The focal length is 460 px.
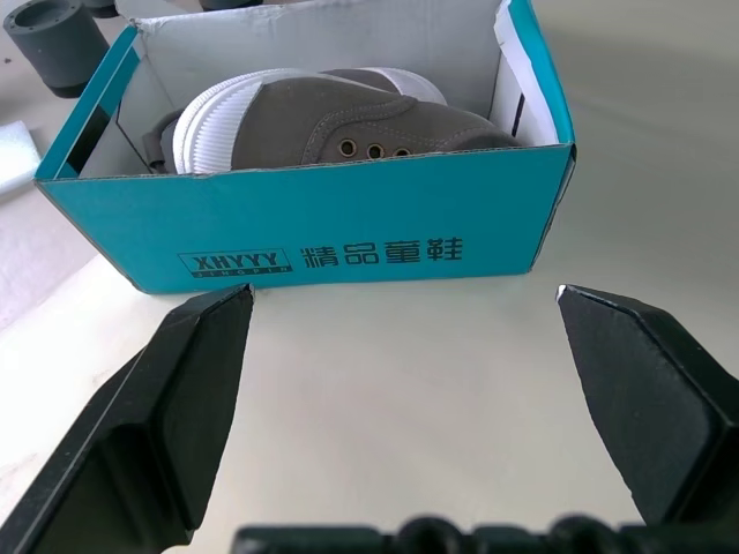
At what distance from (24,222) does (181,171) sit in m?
0.16

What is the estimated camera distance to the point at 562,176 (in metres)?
0.17

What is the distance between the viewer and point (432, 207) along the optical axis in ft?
0.60

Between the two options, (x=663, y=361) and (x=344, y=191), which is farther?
(x=344, y=191)

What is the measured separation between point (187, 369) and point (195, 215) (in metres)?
0.14

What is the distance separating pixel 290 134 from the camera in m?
0.20

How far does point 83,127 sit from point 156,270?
72mm

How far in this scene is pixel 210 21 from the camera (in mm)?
246

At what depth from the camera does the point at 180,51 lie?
0.842ft

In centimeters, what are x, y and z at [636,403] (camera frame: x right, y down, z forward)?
(4.4, 2.1, 7.5)

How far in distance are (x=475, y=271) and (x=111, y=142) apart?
18.9cm

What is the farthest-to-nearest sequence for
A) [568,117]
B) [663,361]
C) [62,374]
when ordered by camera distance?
[62,374] → [568,117] → [663,361]

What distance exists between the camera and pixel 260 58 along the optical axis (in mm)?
261

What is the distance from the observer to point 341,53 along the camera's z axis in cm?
26.0

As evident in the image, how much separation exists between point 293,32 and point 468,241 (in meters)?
0.15

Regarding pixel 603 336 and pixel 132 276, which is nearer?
pixel 603 336

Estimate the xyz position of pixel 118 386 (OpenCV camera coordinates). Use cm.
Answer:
(-3.6, 1.5, 6.5)

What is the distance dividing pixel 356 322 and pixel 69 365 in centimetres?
15.1

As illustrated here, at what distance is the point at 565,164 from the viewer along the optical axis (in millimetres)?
165

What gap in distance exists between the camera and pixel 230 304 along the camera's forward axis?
88 mm

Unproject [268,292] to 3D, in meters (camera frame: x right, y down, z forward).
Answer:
(-0.054, 0.008, 0.245)

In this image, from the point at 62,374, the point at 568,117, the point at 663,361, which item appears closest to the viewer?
the point at 663,361
